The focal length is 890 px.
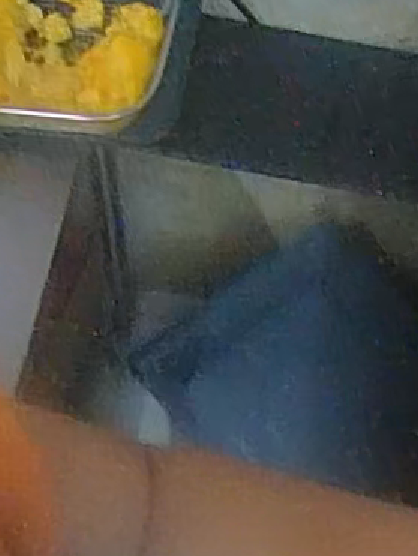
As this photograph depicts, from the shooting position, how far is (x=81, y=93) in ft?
2.747

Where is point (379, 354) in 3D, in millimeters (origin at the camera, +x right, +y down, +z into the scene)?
(239, 107, 1237)

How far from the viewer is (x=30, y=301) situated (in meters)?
0.992

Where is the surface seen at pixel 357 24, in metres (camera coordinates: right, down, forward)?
(0.166, -0.283, 0.981)

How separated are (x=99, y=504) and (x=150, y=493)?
0.086ft

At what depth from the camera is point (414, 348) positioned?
4.003 ft

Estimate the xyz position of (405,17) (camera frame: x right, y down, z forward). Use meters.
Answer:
(0.217, -0.288, 0.968)

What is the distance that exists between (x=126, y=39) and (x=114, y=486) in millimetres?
581

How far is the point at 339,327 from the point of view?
4.134 feet

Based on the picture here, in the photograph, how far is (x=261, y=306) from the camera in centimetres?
126.6

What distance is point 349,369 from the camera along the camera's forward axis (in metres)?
1.237

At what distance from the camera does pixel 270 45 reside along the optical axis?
39.17 inches

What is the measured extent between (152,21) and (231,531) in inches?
25.37

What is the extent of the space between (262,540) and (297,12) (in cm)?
72.1

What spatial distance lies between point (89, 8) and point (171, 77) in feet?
0.361

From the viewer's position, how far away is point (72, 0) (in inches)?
36.45

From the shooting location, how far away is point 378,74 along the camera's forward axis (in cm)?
100.1

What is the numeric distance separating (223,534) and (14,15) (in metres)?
0.671
